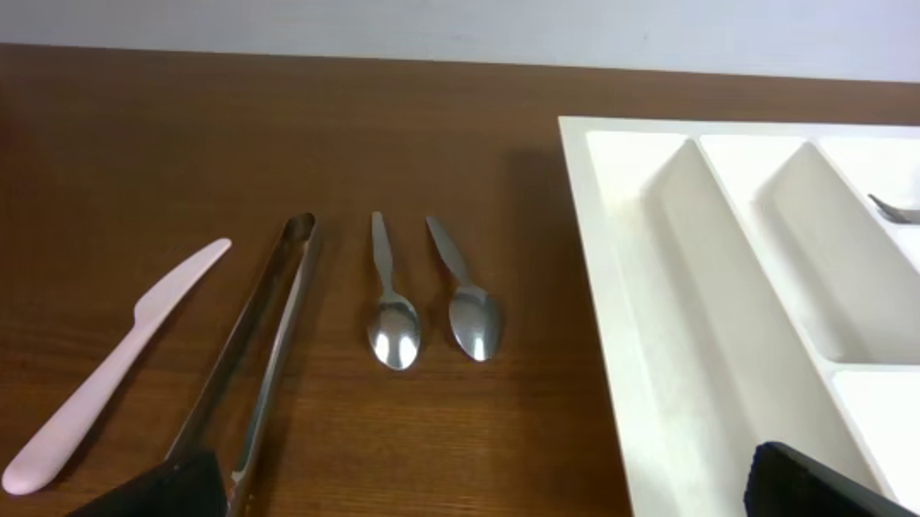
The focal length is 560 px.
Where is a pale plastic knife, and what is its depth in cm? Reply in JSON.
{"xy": [38, 463], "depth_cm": 23.7}
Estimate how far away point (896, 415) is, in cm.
24.3
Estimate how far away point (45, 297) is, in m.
0.32
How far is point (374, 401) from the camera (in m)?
0.27
